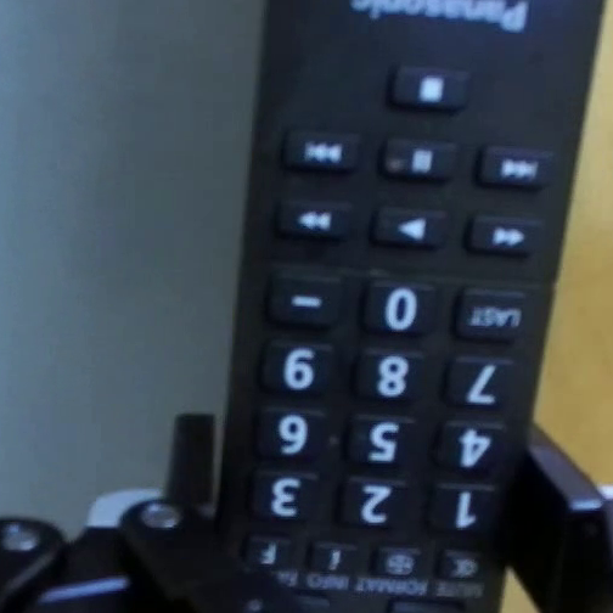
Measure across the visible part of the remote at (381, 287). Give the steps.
Physical span ~ 4.9 cm
Opposite edges: (239, 272), (551, 305)
Span in the image = sqrt((551 - 239)**2 + (305 - 272)**2) = 314 px
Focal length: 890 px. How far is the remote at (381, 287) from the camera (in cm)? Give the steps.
Distance = focal length * physical span / span in the image = 890 * 4.9 / 314 = 13.9 cm
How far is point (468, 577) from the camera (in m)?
0.148
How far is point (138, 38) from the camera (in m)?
0.384
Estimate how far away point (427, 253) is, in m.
0.137
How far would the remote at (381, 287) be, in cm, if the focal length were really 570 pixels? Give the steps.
Distance = focal length * physical span / span in the image = 570 * 4.9 / 314 = 8.9 cm
